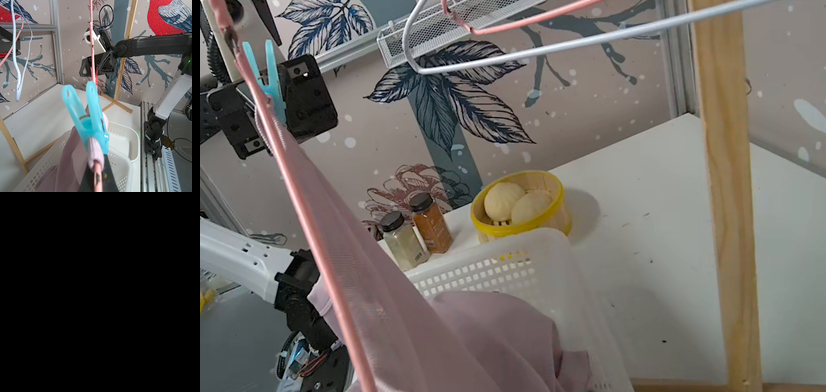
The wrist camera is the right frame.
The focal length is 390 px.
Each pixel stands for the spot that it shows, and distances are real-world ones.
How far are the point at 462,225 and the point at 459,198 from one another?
0.471ft

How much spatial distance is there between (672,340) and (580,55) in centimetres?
55.5

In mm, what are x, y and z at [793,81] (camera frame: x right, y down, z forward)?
(412, -163, 685)

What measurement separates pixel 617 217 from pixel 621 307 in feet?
0.579

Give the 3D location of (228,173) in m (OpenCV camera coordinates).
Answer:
(-0.632, -0.045, 0.772)

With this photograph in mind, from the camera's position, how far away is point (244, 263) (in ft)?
1.662

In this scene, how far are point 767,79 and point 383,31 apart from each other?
651 millimetres

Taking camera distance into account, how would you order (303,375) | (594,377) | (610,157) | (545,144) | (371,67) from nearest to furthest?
(594,377)
(303,375)
(371,67)
(610,157)
(545,144)

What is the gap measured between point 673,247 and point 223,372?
76.7cm

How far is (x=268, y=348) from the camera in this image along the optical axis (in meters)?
0.648

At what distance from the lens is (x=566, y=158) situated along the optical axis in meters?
0.944

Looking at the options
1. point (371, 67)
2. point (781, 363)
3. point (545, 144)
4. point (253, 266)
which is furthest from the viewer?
point (545, 144)

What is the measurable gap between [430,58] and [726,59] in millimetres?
617

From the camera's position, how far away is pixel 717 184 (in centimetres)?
31.4

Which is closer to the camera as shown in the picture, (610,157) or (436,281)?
(436,281)

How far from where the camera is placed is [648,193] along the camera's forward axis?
711 millimetres

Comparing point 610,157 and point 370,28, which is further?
point 610,157

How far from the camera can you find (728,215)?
32.3 cm

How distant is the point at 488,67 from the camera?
32.11 inches

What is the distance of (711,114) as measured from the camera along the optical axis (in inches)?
11.39

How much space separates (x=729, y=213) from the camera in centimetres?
32.1

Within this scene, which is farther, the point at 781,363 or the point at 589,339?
the point at 781,363

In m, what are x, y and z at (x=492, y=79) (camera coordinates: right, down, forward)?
(-0.046, -0.228, 0.827)
